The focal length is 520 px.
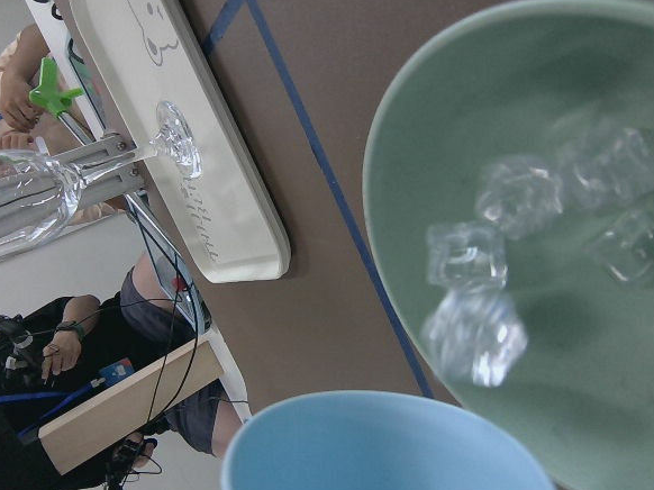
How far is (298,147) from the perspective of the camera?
306 millimetres

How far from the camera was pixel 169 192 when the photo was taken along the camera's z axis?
539 mm

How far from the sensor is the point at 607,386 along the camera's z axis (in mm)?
167

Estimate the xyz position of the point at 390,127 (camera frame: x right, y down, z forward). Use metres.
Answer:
(0.018, -0.033, 0.148)

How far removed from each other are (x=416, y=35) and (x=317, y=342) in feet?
0.888

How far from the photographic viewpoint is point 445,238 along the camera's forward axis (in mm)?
177

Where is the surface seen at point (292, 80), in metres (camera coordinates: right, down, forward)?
(-0.018, -0.087, 0.278)

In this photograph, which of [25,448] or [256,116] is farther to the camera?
[25,448]

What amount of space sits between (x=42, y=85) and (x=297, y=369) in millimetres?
857

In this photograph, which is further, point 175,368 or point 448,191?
point 175,368

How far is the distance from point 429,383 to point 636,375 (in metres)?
0.153

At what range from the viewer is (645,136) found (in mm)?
140

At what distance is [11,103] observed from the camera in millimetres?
1304

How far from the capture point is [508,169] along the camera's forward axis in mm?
167

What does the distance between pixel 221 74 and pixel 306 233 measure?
0.117 meters

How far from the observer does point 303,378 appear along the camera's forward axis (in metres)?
0.480

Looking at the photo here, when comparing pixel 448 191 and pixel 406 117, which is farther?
pixel 448 191

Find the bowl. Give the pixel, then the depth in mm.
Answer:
(441, 123), 153 mm
